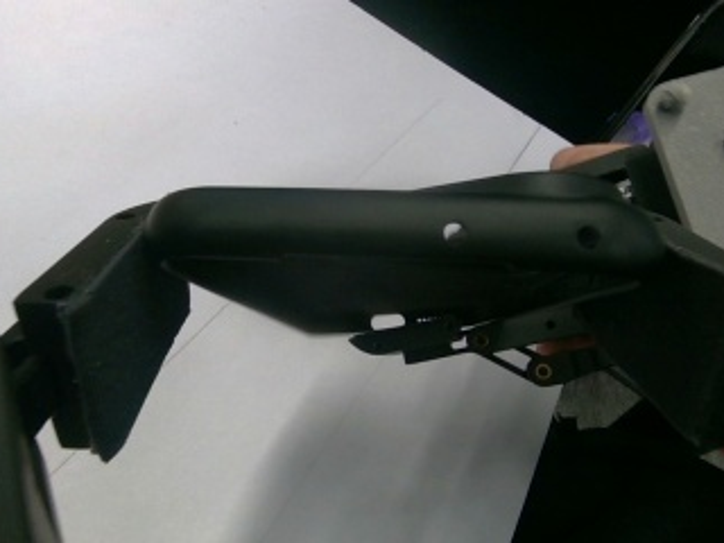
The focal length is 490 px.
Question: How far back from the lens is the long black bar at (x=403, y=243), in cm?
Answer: About 7.9 centimetres

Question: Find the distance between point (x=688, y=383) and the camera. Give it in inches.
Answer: About 3.1 inches

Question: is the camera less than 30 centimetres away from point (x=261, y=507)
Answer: Yes

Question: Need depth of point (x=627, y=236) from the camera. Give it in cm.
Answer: About 7.8 centimetres

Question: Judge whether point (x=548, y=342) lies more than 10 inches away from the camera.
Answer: No

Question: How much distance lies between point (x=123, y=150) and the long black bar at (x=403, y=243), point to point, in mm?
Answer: About 301 millimetres

